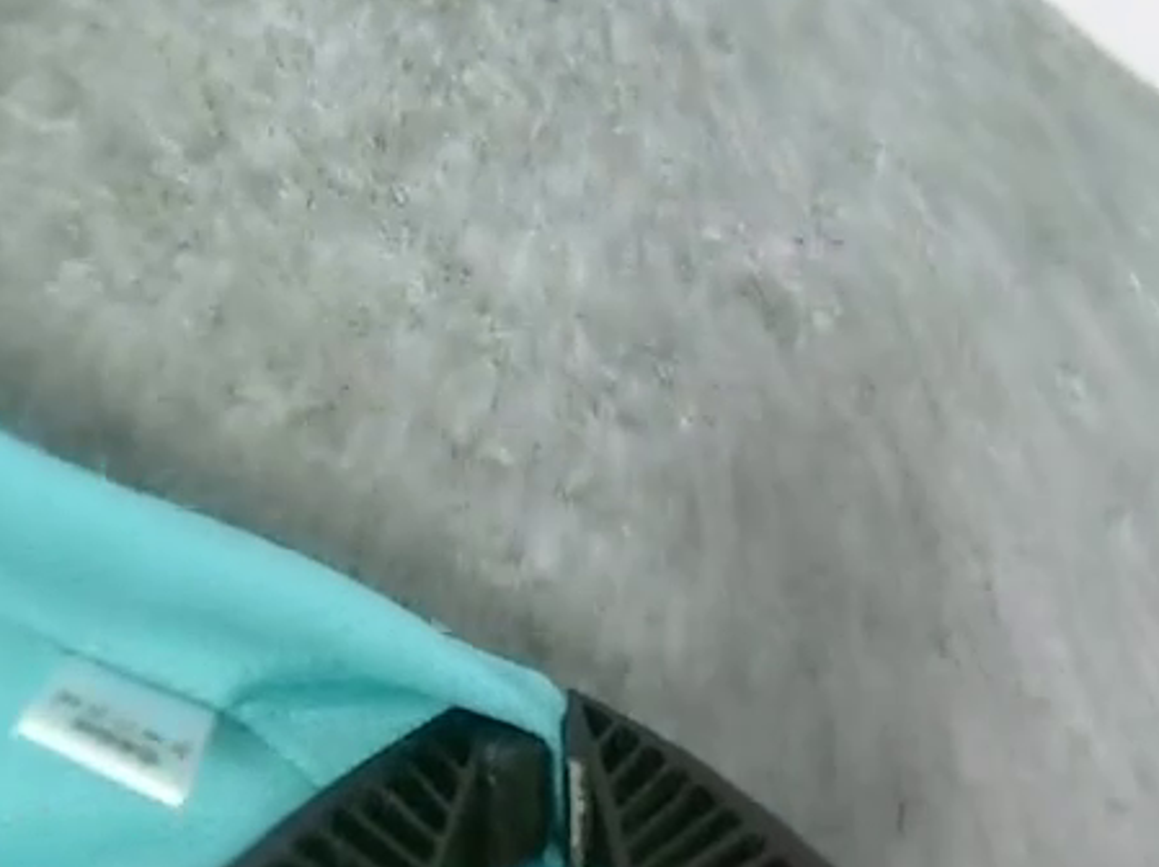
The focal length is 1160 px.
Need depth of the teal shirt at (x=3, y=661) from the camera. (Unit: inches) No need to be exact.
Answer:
5in
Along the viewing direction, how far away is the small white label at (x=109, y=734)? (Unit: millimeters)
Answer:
120mm
